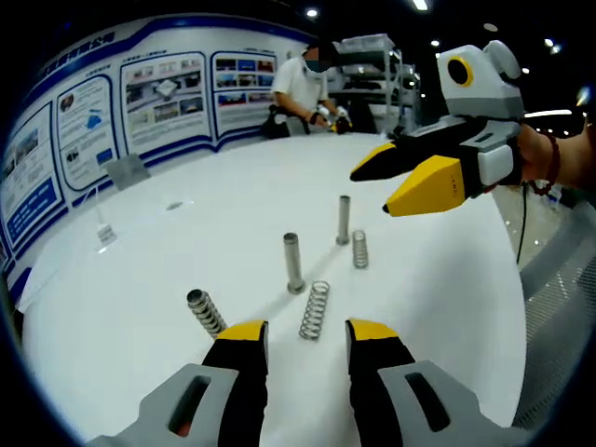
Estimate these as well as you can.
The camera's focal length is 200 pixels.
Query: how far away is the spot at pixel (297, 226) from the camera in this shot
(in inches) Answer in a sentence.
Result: The estimated depth of the spot at pixel (297, 226) from the camera is 10.7 in.
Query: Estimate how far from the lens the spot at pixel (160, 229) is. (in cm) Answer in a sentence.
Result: Seen from the camera, the spot at pixel (160, 229) lies at a depth of 28.5 cm.
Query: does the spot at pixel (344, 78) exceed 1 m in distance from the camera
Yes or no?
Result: yes
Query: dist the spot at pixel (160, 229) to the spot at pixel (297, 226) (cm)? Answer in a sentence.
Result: From the spot at pixel (160, 229) to the spot at pixel (297, 226) it is 24.5 cm.
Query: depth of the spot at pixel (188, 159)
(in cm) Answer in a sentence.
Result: The spot at pixel (188, 159) appears at a camera distance of 180.5 cm.
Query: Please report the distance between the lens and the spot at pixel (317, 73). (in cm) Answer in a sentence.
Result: The camera is separated from the spot at pixel (317, 73) by 118.3 cm.
